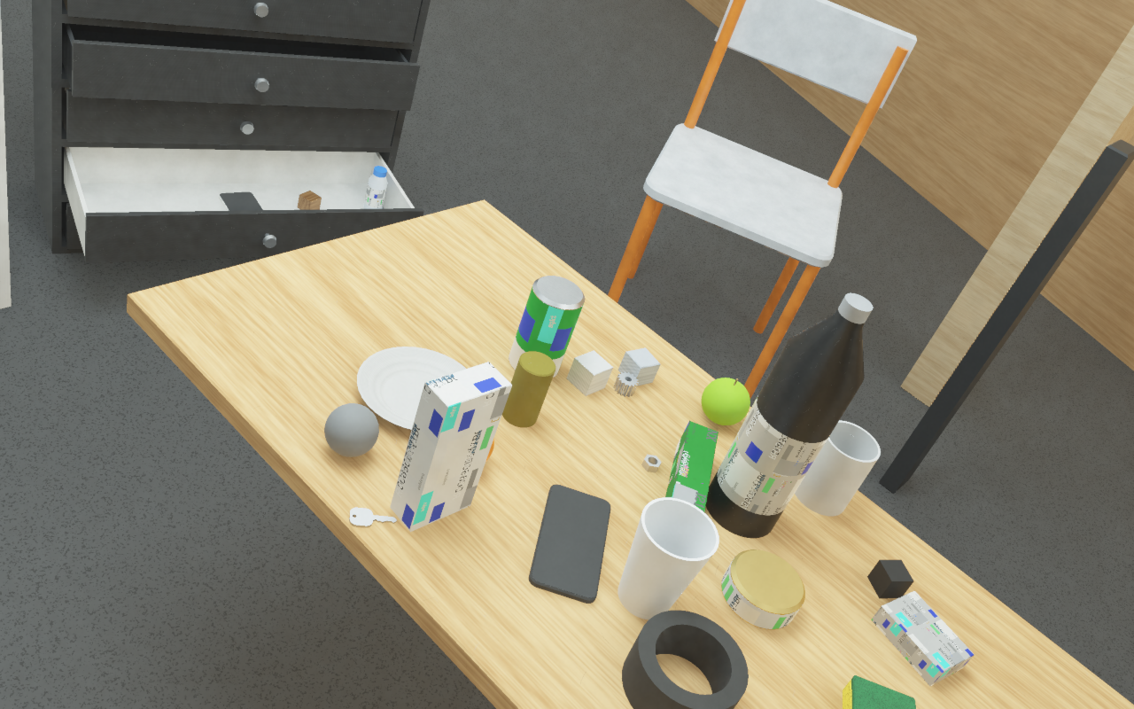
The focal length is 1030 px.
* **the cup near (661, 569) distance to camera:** 986 millimetres.
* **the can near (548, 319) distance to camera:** 1228 millimetres.
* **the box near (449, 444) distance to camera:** 982 millimetres.
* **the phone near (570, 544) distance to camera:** 1081 millimetres.
